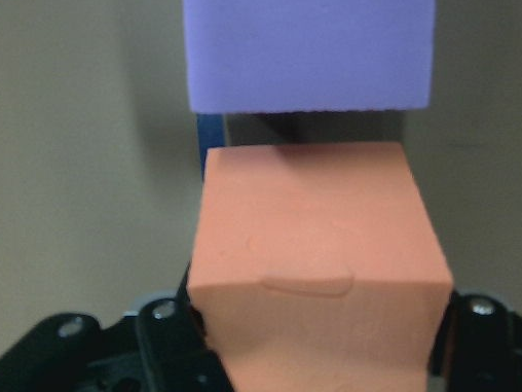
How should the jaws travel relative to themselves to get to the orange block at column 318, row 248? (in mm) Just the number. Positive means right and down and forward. [+0, -20, -36]
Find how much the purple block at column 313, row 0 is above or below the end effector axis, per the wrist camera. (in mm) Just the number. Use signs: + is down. -80
